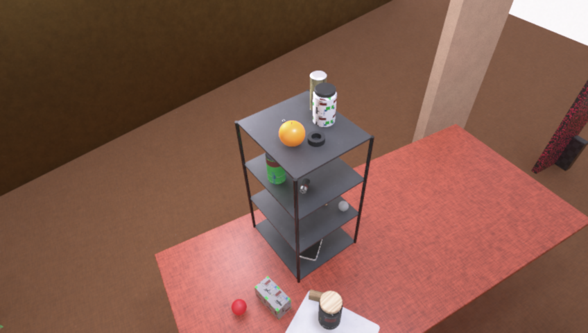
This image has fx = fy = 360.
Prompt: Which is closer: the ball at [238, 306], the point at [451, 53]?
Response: Closer: the ball at [238, 306]

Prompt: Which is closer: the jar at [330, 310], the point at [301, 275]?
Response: Closer: the jar at [330, 310]

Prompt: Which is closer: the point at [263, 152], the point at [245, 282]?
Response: Closer: the point at [245, 282]

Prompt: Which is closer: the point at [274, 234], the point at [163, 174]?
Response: Closer: the point at [274, 234]

